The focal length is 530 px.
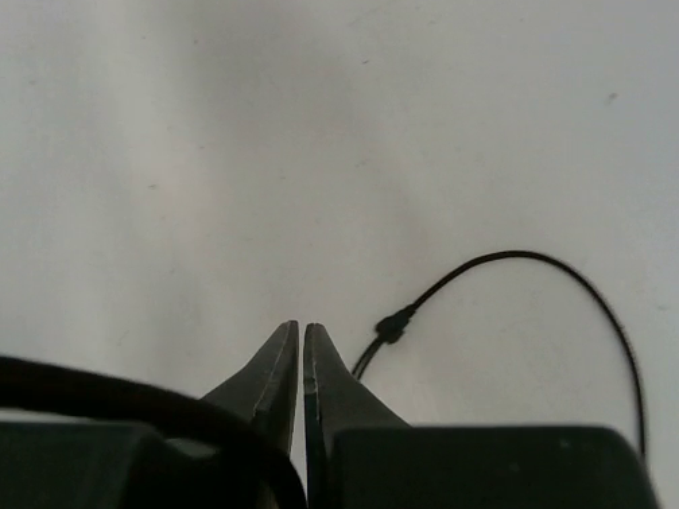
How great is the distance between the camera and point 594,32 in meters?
0.394

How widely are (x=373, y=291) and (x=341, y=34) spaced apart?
0.668 ft

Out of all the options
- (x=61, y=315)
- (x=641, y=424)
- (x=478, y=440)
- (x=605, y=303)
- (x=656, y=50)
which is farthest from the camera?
(x=656, y=50)

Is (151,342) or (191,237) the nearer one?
(151,342)

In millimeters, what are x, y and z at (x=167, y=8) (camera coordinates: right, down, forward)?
(-138, -197, 426)

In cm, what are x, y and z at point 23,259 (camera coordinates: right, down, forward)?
(-22.2, 0.3, 36.1)

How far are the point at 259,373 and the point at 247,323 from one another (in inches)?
9.36

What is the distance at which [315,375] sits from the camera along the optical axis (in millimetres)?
104

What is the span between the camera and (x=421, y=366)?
1.054 feet

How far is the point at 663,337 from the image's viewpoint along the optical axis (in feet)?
1.046

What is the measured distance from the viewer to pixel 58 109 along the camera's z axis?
15.78 inches

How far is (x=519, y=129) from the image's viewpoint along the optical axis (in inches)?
14.60

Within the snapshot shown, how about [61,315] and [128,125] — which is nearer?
[61,315]

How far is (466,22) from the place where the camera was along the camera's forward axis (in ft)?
1.324

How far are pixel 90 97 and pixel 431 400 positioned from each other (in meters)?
0.334

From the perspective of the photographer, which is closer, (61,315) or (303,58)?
(61,315)

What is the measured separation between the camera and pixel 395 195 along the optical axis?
36.0 centimetres

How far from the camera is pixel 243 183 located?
37.0 cm

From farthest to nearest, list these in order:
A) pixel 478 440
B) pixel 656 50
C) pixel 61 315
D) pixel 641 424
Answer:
pixel 656 50 → pixel 61 315 → pixel 641 424 → pixel 478 440

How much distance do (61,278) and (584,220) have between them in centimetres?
35.2

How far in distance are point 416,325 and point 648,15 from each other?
0.289 m

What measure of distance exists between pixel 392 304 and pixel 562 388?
0.112 metres

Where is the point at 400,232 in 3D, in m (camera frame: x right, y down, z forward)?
(0.040, -0.014, 0.351)
